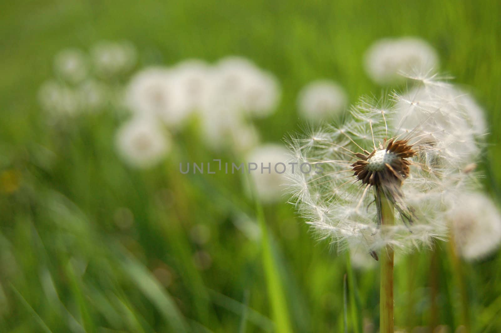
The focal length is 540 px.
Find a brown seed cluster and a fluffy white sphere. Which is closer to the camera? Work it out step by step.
Brown seed cluster: at (384, 165), depth: about 12.3 cm
Fluffy white sphere: at (399, 58), depth: about 33.2 cm
Depths: 12.3 < 33.2
Answer: brown seed cluster
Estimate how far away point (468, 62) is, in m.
0.301
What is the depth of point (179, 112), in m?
0.338
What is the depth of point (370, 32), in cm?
44.8
